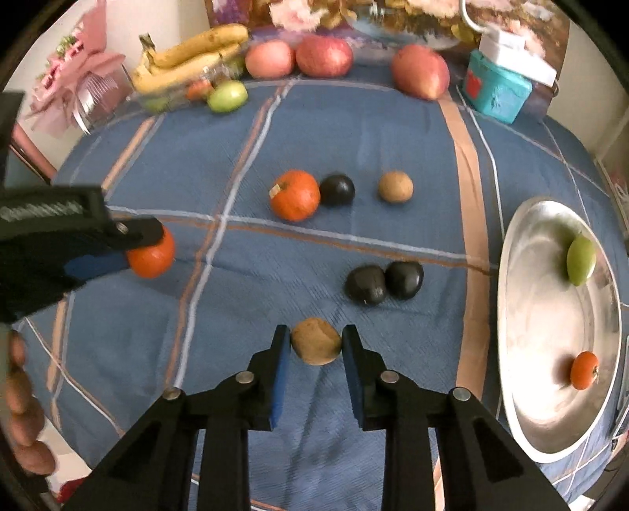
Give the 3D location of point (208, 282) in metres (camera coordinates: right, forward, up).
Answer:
(-0.077, 0.166, -0.009)

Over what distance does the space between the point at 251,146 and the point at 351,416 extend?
241 mm

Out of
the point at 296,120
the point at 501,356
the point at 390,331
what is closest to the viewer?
the point at 501,356

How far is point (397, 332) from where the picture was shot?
14.4 centimetres

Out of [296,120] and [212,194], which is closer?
[212,194]

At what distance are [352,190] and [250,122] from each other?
153 mm

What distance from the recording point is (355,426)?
126 millimetres

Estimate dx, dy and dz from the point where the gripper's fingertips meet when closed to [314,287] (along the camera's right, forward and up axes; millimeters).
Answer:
(0, 29, 25)

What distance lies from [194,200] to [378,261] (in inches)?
6.52

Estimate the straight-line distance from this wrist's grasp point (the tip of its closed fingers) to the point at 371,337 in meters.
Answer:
0.039

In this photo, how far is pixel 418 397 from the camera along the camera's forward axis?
6.3cm

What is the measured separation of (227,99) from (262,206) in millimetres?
165

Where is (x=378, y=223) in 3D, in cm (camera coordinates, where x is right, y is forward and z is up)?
(4.7, 17.0, 3.3)

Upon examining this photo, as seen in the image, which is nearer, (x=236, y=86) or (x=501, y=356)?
(x=501, y=356)

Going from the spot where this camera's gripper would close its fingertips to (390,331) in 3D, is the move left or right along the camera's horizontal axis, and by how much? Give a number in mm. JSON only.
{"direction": "right", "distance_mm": 48}

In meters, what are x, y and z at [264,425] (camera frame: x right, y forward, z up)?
(-0.015, 0.062, -0.048)

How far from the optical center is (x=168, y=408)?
5.6 centimetres

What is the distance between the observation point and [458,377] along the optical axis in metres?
0.128

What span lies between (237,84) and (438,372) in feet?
1.139

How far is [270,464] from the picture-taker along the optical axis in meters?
0.119

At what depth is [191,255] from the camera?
17.5cm

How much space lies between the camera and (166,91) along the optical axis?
22.5 centimetres

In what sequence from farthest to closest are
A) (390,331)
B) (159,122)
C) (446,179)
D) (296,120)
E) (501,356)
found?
1. (159,122)
2. (296,120)
3. (446,179)
4. (390,331)
5. (501,356)

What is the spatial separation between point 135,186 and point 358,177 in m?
0.248

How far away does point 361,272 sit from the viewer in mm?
144

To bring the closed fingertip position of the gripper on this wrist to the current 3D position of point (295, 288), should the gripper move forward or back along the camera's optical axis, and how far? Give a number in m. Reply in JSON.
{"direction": "forward", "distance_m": 0.030}

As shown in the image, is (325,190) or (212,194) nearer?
(325,190)
